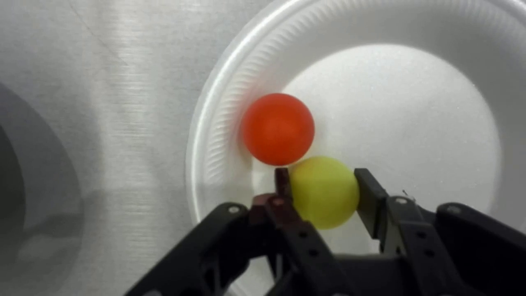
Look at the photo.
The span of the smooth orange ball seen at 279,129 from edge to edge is 0.039 m.
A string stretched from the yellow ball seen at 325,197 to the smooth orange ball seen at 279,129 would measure 0.042 m.
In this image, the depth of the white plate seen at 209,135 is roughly 0.163 m.
